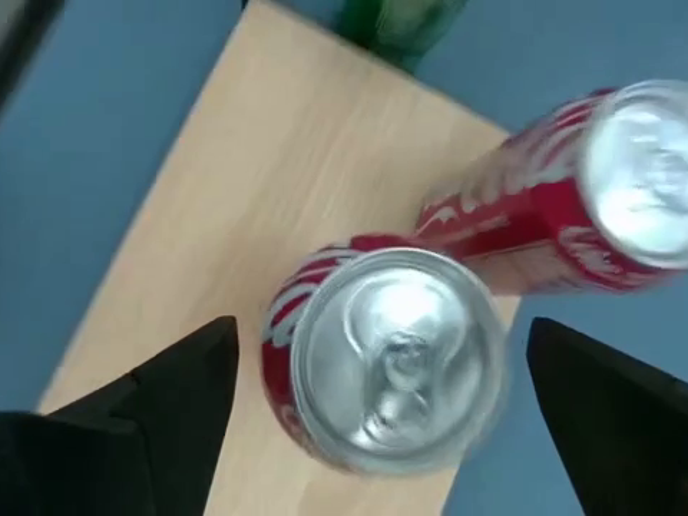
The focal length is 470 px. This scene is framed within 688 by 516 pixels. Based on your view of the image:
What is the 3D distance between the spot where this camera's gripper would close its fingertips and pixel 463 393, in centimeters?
2.3

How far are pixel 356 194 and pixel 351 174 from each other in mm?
10

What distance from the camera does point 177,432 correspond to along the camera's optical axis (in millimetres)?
73

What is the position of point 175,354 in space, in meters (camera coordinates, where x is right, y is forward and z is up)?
(-0.029, 0.081, -0.017)

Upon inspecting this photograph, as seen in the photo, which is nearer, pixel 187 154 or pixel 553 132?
pixel 553 132

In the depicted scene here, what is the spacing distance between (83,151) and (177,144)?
0.068m

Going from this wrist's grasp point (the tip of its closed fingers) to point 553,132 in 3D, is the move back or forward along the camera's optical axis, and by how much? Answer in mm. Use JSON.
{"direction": "forward", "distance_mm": 28}

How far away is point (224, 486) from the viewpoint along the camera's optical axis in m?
0.206

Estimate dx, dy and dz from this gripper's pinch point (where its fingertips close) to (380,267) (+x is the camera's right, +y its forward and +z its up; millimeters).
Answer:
(-2, 1, 17)

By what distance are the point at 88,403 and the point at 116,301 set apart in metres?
0.158

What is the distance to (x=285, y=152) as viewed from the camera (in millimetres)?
229

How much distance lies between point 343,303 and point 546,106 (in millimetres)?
273

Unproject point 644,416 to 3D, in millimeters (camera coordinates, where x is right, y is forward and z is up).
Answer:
(45, 69, -24)

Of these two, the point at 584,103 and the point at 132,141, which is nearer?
the point at 584,103

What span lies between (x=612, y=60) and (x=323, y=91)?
0.760 ft

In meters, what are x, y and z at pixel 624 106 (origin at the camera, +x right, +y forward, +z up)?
(0.079, 0.129, 0.042)

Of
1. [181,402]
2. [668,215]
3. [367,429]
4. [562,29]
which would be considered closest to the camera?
[181,402]

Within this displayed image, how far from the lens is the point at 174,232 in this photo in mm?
215

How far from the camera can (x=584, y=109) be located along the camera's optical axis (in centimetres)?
13.3

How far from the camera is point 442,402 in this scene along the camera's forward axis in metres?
0.110

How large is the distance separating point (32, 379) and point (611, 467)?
0.258m

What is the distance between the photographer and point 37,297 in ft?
0.781

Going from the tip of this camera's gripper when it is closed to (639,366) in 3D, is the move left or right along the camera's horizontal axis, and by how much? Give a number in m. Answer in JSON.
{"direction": "right", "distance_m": 0.040}

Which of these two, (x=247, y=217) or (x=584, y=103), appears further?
(x=247, y=217)

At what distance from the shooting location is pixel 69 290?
24.2cm

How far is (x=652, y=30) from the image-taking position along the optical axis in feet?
1.118

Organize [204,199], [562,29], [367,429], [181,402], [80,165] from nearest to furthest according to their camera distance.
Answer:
[181,402], [367,429], [204,199], [80,165], [562,29]
